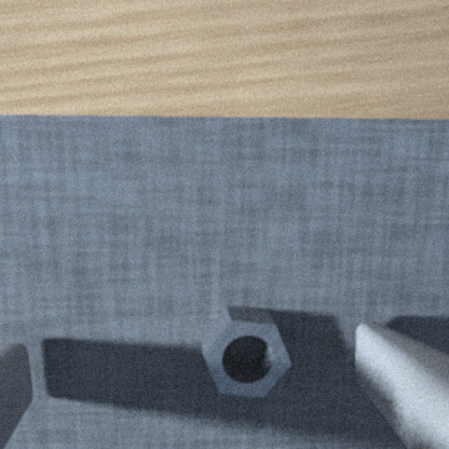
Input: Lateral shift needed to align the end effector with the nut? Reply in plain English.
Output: The off-center distance of the nut from the gripper centerline is 1.6cm right.
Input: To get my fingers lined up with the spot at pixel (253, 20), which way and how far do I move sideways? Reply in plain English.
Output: The arm's lateral step to align the jaws with the spot at pixel (253, 20) is 1.4cm right.
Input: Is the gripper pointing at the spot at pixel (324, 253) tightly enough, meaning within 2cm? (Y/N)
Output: N.
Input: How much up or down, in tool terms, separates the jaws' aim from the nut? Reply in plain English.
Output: Viewed through the wrist-mounted camera, the nut is displaced vertically from the gripper's boresight by 0.3cm down.
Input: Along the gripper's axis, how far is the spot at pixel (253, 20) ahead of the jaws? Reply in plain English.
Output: In the pointing direction, the distance still to close between the jaws and the spot at pixel (253, 20) is 0.7cm.
